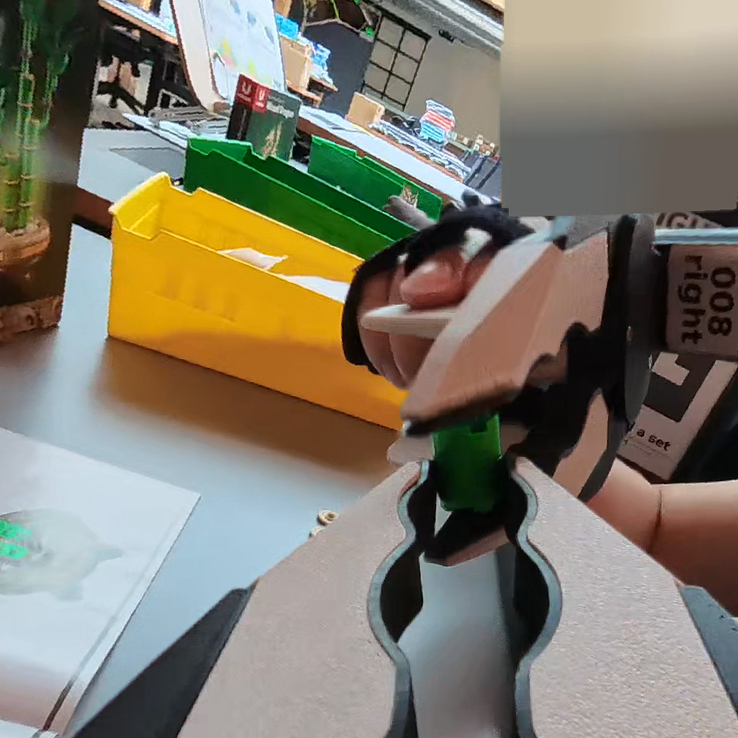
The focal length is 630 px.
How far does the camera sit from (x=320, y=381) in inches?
24.16

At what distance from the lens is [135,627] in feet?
1.012

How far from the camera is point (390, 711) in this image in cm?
6.9

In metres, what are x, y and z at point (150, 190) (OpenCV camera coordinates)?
(-0.187, -0.143, 0.679)

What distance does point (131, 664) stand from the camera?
0.288m

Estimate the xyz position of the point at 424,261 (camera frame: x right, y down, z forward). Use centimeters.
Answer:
(1.9, -2.7, 19.9)

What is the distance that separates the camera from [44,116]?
498 millimetres

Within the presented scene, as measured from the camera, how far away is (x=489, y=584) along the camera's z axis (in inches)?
17.54

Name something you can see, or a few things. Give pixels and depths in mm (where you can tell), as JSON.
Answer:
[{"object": "green bin", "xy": [291, 190]}, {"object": "yellow bin", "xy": [242, 297], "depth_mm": 581}, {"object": "grey table", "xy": [209, 420], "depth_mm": 526}]

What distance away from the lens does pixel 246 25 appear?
155.9 cm

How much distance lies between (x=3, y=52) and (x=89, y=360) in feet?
0.633

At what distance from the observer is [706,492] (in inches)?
16.65
